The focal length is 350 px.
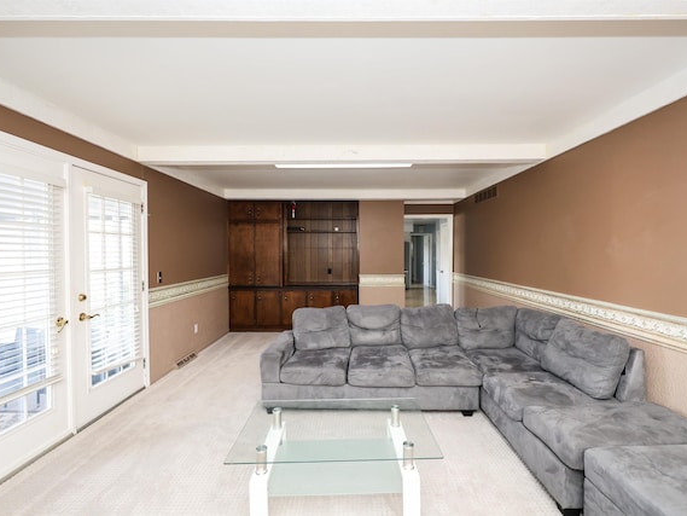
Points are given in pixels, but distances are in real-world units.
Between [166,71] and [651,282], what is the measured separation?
3523 millimetres

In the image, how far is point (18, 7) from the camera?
1.38 metres

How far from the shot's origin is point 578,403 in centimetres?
229

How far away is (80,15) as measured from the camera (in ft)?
4.65

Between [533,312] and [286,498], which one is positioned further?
[533,312]

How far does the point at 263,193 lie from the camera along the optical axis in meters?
6.22

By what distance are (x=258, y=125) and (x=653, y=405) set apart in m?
3.61

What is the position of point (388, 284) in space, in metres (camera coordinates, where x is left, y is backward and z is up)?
(-0.83, -6.42, -0.49)

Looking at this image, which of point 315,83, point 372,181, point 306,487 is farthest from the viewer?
point 372,181

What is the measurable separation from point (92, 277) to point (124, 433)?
4.38ft

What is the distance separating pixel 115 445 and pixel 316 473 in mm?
1765

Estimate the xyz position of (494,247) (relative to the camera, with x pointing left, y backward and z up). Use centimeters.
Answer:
(-215, -490, 16)

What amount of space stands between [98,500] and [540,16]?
3347mm

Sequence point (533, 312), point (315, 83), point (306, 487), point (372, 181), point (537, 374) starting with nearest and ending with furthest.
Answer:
point (306, 487) → point (315, 83) → point (537, 374) → point (533, 312) → point (372, 181)

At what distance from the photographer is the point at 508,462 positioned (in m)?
2.35

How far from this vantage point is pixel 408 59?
202cm

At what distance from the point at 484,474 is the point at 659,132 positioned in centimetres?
258

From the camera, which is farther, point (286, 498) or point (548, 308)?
point (548, 308)

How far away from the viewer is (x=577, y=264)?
10.3ft

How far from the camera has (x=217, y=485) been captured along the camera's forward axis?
219 cm

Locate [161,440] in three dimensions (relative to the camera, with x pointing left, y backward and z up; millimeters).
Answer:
(1404, -2721, -1405)

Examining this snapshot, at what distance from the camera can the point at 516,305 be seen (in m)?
4.23
